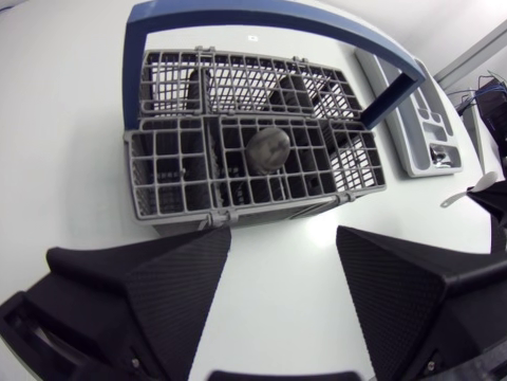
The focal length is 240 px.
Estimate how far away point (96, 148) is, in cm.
22.4
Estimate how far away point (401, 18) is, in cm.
70.0
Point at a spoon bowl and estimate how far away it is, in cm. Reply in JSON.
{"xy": [271, 148], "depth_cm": 15.5}
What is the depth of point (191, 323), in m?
0.076
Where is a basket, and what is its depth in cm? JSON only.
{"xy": [251, 138], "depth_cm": 16.4}
